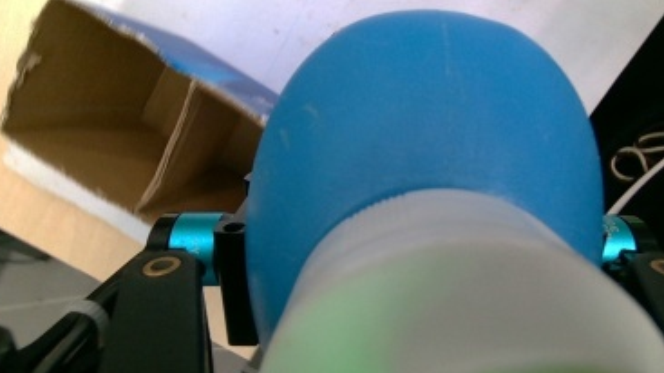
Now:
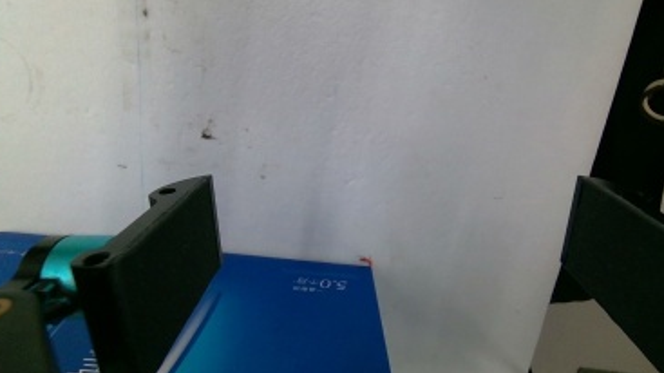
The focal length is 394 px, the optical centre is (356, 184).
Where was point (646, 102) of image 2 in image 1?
[614, 161]
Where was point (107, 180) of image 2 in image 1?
[263, 34]
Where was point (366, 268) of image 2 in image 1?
hidden
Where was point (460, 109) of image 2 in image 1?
hidden
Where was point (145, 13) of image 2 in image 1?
out of view
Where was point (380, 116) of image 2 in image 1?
hidden
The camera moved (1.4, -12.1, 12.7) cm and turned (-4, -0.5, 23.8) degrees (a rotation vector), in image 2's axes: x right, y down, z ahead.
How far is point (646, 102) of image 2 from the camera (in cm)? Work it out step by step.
In image 1: (614, 161)
Lens distortion: small
Without the rotation = (614, 161) rotated by (4, 0.5, -23.8) degrees = (585, 28)
Parallax in y = 28 - 102 = -74 px
Pixels from centre = 28 - 184 = -156 px
Depth = (focal length * move down - pixels from centre * move ahead) / parallax = (394 * (-12.1) - (-156) * 12.7) / (-74) = (-4767.4 - (-1981.2)) / (-74) = -2786.2 / (-74) = 37.7 cm
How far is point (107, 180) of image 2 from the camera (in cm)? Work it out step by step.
In image 1: (263, 34)
Lens distortion: small
Without the rotation = (263, 34) rotated by (4, 0.5, -23.8) degrees = (205, 54)
Parallax in y = 54 - 180 = -126 px
Pixels from centre = 54 - 184 = -130 px
Depth = (focal length * move down - pixels from centre * move ahead) / parallax = (394 * (-12.1) - (-130) * 12.7) / (-126) = (-4767.4 - (-1651)) / (-126) = -3116.4 / (-126) = 24.7 cm
